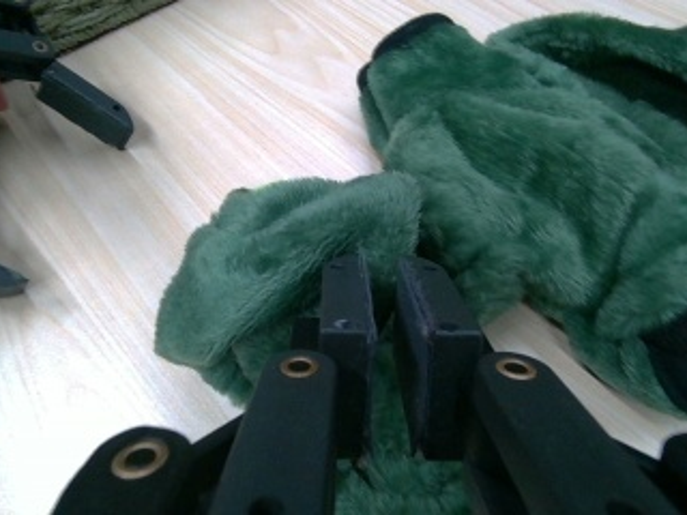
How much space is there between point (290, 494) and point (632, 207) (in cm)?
13.8

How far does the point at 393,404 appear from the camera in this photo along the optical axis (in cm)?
12.0

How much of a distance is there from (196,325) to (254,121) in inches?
5.74

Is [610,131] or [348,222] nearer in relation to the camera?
[348,222]

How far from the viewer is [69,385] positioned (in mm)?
165

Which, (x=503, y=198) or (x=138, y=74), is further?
(x=138, y=74)

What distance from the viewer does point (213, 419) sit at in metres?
0.16

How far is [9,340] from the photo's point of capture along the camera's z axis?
0.17 metres

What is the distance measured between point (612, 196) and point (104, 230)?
19.4 centimetres

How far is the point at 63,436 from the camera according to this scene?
0.16 metres

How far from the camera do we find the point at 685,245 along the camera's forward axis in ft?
0.45

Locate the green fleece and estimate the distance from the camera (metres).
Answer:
(574, 170), 0.148 metres

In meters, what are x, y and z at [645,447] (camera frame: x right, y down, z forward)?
(0.094, 0.059, 0.146)

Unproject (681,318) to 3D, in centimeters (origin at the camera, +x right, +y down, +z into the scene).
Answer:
(9.4, 1.7, 13.1)

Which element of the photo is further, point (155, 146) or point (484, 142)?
point (155, 146)

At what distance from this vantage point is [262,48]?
0.846 ft

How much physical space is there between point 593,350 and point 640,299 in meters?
0.02

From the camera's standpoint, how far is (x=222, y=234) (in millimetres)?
123
